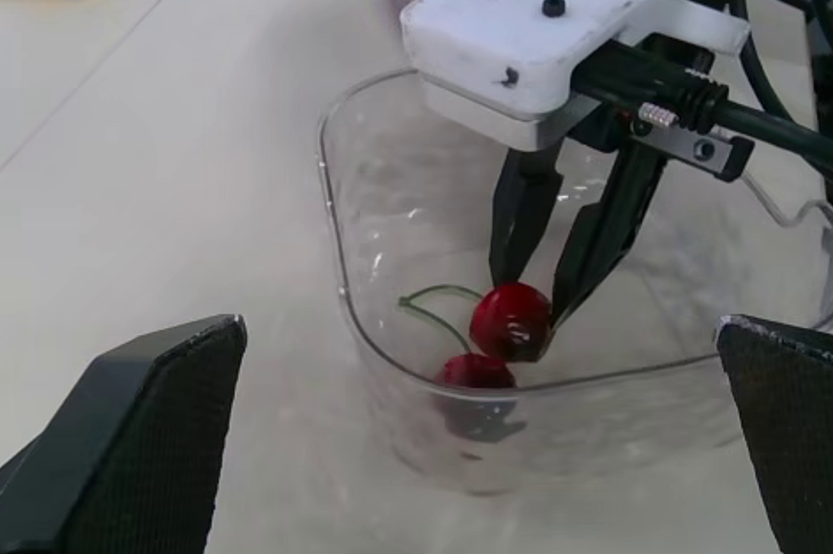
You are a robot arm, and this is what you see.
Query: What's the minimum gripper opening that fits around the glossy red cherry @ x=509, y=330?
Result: 2.8 centimetres
